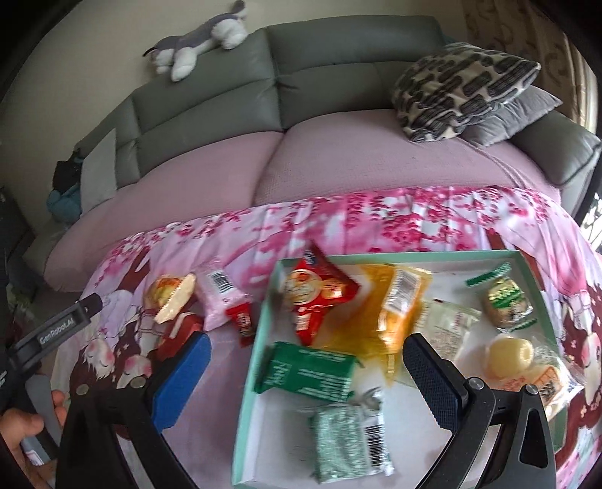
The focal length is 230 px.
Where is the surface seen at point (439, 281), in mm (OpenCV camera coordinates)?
(148, 37, 214)

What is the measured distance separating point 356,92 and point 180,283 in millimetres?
841

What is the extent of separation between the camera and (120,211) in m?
0.646

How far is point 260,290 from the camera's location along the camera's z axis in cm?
26.4

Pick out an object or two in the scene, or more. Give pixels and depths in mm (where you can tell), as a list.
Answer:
- orange packet (395, 305): 161 mm
- plush toy (199, 41)
- glittery green packet (346, 441): 114 mm
- mint-green tray (414, 259): 221 mm
- pink packet (222, 297): 233 mm
- grey sofa (339, 75): 703 mm

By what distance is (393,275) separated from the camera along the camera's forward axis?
0.178 m

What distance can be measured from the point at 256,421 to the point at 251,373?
47 mm

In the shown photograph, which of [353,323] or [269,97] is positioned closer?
[353,323]

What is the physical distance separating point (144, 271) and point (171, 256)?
0.064 metres

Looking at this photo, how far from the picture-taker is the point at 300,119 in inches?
31.89

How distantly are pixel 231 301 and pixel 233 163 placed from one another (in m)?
0.494

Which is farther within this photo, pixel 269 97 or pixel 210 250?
pixel 269 97

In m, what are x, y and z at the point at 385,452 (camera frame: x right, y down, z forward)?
(0.059, 0.142, 0.103)

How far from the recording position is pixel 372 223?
29.7 centimetres

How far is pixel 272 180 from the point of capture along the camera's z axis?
47.7cm

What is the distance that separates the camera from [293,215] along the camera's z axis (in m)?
0.351

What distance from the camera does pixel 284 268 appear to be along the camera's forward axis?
254 mm
